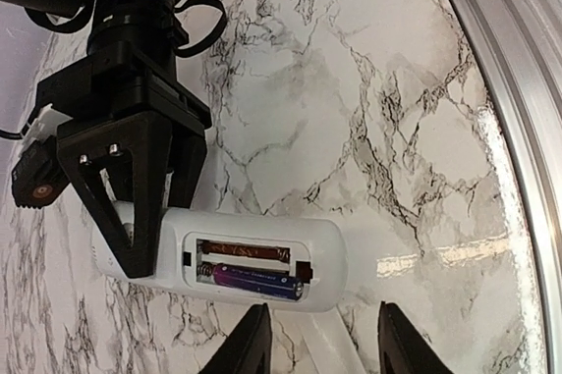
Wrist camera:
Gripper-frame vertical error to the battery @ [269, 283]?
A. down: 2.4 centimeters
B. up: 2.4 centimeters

A

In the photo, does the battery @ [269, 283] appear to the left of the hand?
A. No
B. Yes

B

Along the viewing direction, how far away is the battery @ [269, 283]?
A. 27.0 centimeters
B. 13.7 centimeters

B

